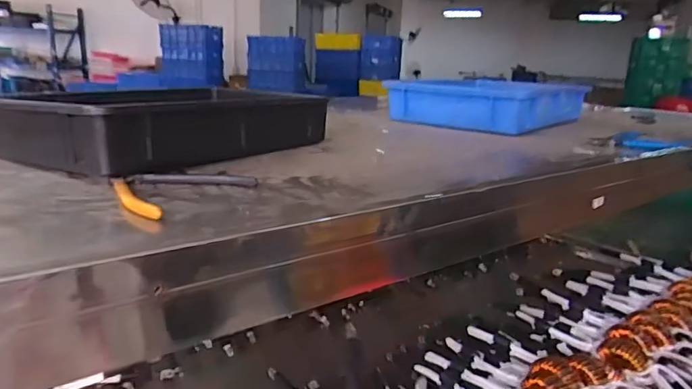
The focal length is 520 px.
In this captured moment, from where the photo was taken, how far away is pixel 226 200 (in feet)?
1.441

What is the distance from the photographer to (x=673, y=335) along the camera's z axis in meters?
0.873

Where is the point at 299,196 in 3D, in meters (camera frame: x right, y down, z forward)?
(-0.041, 0.002, 0.455)

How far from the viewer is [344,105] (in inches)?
51.51

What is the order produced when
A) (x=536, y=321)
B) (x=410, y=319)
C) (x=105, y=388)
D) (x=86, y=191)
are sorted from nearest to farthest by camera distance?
1. (x=86, y=191)
2. (x=105, y=388)
3. (x=536, y=321)
4. (x=410, y=319)

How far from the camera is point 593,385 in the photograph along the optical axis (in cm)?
73.6

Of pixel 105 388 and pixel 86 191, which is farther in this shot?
pixel 105 388

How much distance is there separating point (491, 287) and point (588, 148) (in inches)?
21.01

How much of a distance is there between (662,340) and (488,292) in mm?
455

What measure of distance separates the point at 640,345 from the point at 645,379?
0.063m

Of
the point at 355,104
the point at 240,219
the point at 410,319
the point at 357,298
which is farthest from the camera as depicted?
the point at 355,104

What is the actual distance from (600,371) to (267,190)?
1.959ft

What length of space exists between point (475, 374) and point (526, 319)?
0.222 meters

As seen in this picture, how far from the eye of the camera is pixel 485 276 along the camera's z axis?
1.284m

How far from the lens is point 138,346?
23.91 inches

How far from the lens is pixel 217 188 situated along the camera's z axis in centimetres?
47.6

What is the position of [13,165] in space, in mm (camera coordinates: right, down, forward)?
(-338, -30, 529)

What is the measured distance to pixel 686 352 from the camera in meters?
0.827

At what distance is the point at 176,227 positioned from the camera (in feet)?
1.215

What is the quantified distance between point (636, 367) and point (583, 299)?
24.9cm

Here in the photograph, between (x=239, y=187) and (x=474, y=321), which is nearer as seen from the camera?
(x=239, y=187)

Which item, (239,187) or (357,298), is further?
(357,298)

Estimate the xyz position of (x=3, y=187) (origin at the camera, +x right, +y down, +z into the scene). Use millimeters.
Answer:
(-293, -6, 444)
